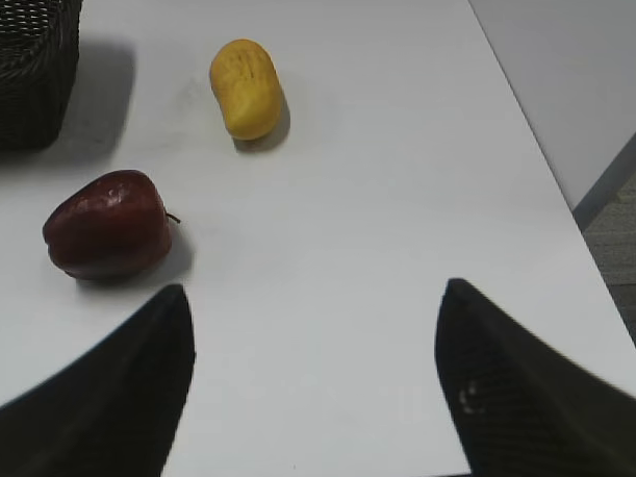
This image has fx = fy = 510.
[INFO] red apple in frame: yes
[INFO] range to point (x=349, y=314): 38.2 cm
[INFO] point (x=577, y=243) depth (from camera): 42.0 cm
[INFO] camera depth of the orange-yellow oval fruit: 46.6 cm
